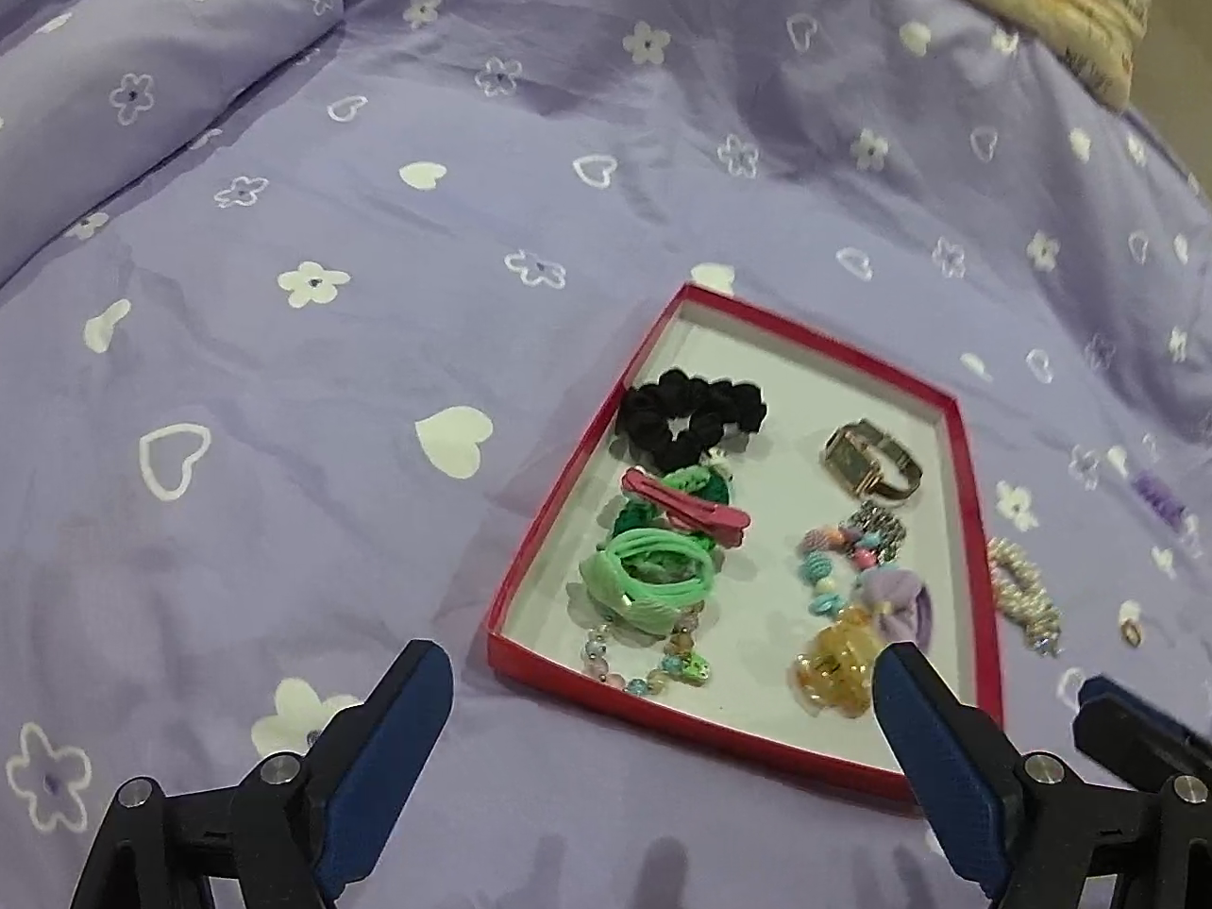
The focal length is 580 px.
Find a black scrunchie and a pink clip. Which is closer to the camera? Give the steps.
Black scrunchie: pixel (723, 404), depth ≈ 30.0 cm
Pink clip: pixel (686, 511), depth ≈ 25.1 cm
Depths: 25.1 < 30.0
Closer: pink clip
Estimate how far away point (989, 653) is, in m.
0.237
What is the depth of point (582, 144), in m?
0.440
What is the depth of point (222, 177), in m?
0.308
